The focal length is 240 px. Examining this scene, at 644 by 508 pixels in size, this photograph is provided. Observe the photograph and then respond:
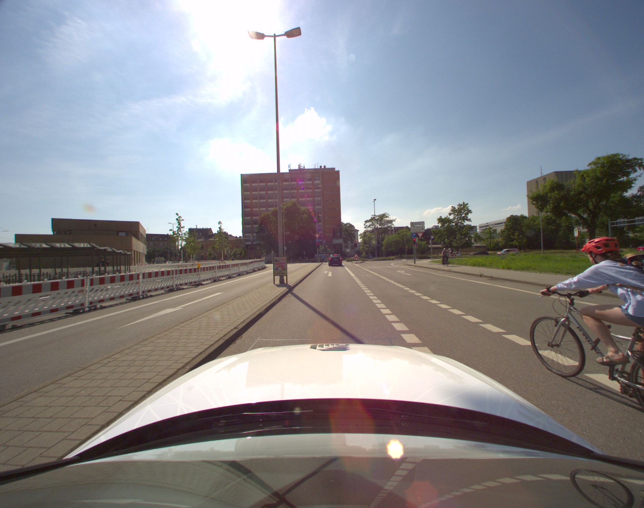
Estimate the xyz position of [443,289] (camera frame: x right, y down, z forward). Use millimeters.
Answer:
(4851, 1507, 9993)

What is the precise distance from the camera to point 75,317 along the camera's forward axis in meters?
6.93

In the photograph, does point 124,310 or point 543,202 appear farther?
point 543,202

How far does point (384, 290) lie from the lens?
10.0m

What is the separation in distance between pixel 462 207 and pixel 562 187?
4315 centimetres

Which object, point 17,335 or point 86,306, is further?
point 86,306

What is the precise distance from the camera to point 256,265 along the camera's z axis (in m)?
26.2

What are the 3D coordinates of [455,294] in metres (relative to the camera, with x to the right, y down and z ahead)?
(4.75, 1.51, 8.86)

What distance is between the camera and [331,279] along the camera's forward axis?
1440 centimetres

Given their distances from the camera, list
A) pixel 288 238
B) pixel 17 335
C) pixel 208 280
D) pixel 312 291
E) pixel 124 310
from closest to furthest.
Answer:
pixel 17 335 < pixel 124 310 < pixel 312 291 < pixel 208 280 < pixel 288 238

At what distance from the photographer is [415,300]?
25.5 feet

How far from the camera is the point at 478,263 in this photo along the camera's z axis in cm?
2040

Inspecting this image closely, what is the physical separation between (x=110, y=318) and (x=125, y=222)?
38.9 m

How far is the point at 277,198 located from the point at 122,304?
7.29 meters

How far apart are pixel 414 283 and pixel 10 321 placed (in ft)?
44.5

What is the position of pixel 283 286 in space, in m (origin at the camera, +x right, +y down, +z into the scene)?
(-1.83, 1.45, 10.30)

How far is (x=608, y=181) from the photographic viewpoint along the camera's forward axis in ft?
82.3

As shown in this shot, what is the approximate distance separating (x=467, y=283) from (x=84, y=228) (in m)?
46.4

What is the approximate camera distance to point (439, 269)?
20943mm

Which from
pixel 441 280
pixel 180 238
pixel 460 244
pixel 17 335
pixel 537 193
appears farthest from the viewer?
pixel 460 244

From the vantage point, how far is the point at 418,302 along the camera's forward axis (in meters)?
7.45

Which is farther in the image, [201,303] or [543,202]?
[543,202]

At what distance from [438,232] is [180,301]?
242 feet
